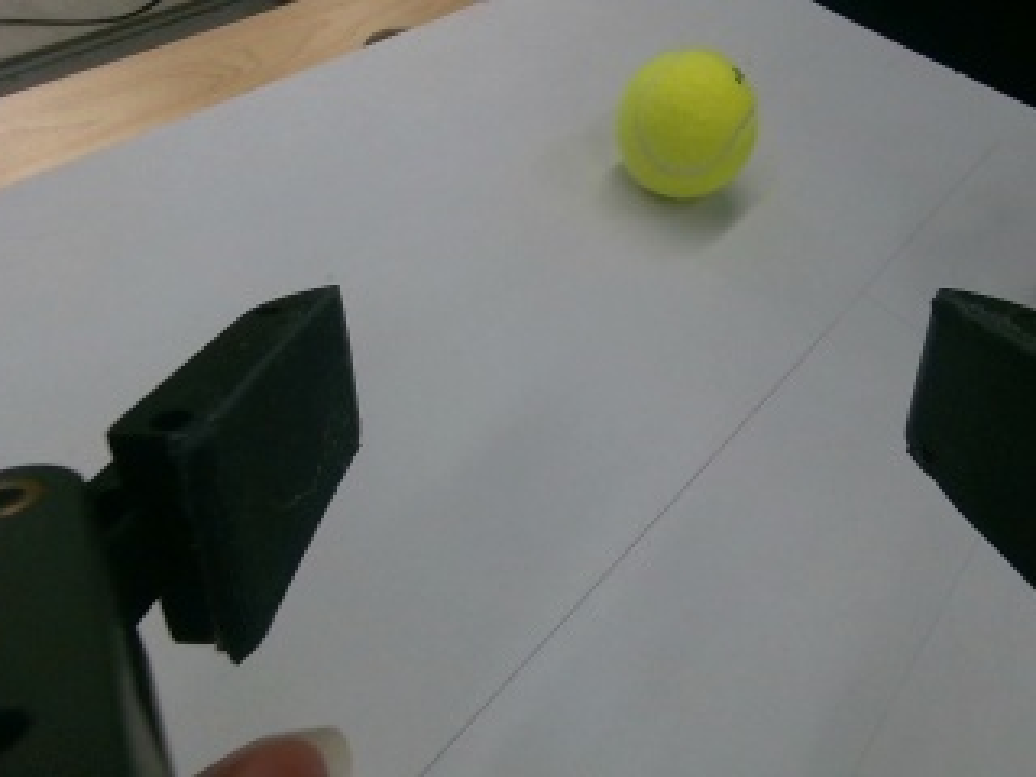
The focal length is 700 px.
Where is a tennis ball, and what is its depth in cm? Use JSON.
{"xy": [687, 108], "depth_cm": 30.0}
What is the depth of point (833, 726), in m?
0.206
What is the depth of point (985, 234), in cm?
36.7
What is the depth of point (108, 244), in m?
0.285
